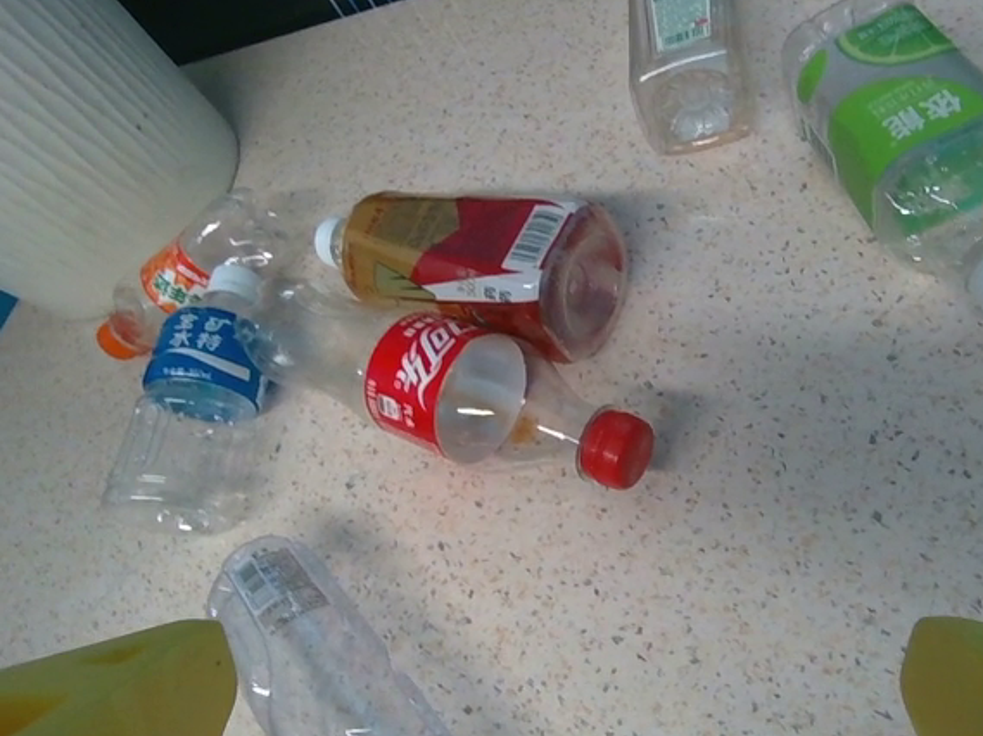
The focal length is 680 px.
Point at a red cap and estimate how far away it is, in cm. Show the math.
Location: (615, 446)
Edges: (602, 485), (629, 414)
Span in the image = √((629 - 602)² + (485 - 414)²) = 76 px
Physical span ≈ 2.9 cm
Depth = focal length × physical span / span in the image = 680 × 2.9 / 76 = 25.9 cm
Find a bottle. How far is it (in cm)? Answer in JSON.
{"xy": [938, 158], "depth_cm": 24.4}
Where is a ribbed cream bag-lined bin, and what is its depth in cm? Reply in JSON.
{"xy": [116, 152], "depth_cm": 45.7}
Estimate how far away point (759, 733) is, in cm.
23.6
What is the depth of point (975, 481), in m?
0.24
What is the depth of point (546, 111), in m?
0.43
